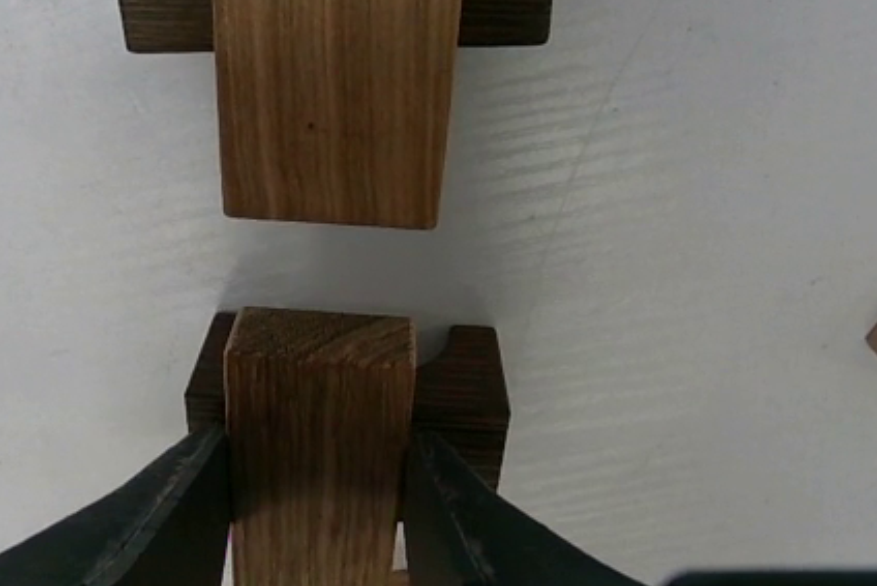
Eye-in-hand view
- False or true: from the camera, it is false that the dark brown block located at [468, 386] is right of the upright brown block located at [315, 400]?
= false
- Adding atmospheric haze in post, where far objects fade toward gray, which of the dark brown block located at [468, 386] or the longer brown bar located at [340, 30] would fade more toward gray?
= the dark brown block
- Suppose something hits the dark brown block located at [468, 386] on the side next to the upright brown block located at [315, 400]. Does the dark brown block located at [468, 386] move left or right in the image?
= right
